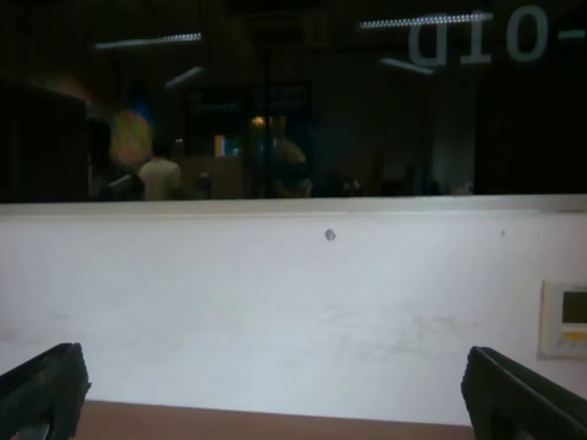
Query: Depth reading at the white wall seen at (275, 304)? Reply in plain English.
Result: The scene depth at the white wall seen at (275, 304) is 708 millimeters.
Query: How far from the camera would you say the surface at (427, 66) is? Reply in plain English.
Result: The scene depth at the surface at (427, 66) is 674 millimeters.
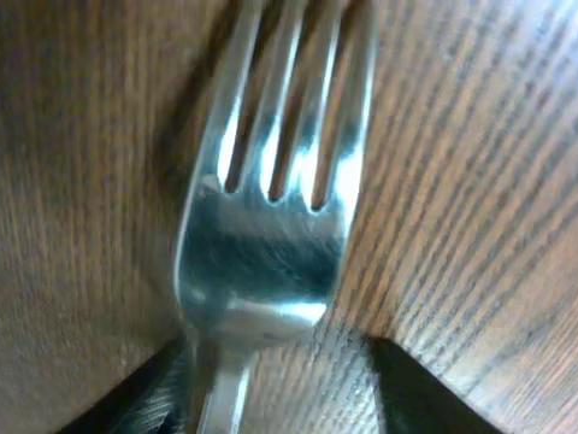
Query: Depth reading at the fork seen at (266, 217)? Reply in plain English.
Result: The scene depth at the fork seen at (266, 217) is 74 millimeters.
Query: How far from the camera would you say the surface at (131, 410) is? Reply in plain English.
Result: The scene depth at the surface at (131, 410) is 61 millimeters.
